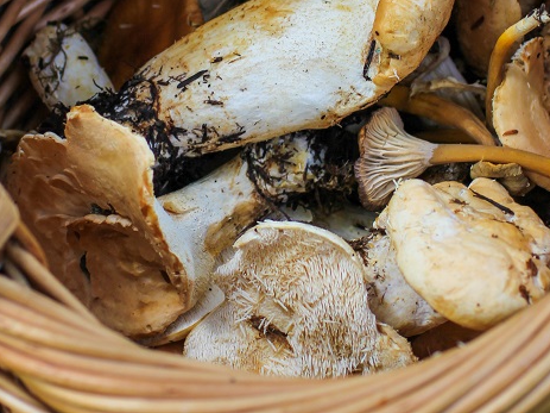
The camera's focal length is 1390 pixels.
I'd like the distance from the camera to the cream colored mushroom at [321, 25].
About 44.8 cm
So how far away from us is the mushroom cap at [126, 221] in this picture?
About 42.4 cm
